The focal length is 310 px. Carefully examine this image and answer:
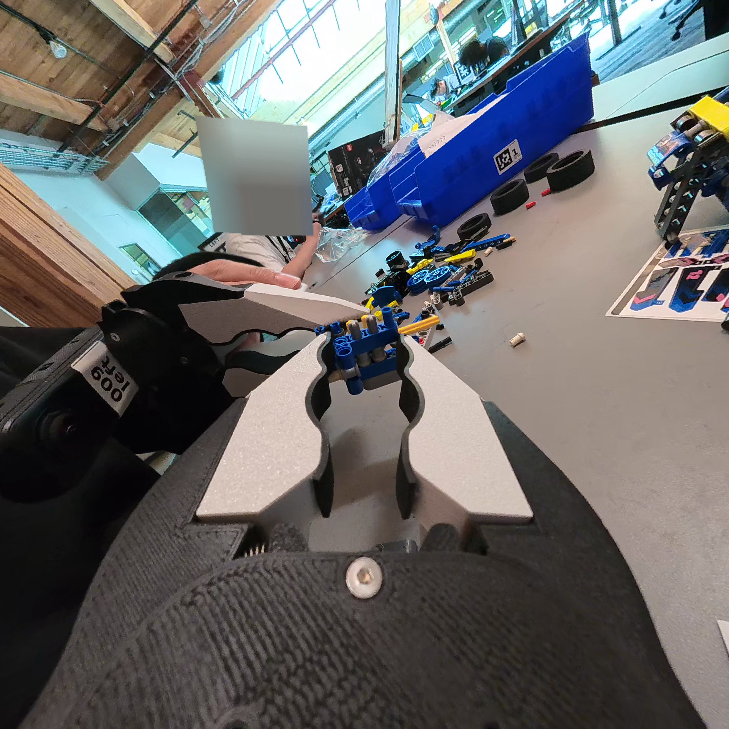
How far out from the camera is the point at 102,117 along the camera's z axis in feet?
12.87

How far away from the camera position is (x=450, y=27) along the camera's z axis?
444.9 cm

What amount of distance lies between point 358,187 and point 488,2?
4.95 m

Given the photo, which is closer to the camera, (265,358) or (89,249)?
(265,358)

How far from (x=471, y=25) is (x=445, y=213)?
235.92 inches

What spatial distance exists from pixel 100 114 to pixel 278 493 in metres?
6.00

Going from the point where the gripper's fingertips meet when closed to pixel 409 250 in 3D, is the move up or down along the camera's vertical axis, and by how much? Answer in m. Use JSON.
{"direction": "up", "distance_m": 0.186}

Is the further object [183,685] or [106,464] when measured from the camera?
[106,464]

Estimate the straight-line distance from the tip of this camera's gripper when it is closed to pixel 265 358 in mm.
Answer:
73

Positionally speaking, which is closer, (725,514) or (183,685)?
(183,685)

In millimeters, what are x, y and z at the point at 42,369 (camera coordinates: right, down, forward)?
(-171, 3, 162)

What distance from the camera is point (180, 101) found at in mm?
4100

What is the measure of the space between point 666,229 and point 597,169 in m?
0.20

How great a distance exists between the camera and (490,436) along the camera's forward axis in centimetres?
8.1

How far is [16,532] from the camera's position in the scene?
0.20 m

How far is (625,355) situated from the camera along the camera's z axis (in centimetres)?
16.3

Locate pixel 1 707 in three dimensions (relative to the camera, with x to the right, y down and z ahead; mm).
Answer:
(-182, 172, 153)

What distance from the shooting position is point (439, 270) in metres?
0.36

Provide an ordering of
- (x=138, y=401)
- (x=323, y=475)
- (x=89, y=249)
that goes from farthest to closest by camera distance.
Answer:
(x=89, y=249) > (x=138, y=401) > (x=323, y=475)

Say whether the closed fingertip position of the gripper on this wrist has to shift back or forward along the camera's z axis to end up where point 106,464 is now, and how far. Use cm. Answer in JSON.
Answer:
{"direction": "forward", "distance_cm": 13.8}

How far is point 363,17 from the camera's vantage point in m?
4.72

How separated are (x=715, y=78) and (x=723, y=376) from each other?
1.413ft

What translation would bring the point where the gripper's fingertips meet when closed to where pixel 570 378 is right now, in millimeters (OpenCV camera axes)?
(117, 22, 21)

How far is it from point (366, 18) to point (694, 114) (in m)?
6.90

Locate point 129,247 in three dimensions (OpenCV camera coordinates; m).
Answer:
(-3.120, -1.549, 4.057)

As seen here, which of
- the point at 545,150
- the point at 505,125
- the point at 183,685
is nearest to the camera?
the point at 183,685

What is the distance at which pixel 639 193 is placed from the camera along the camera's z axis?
25.9 centimetres
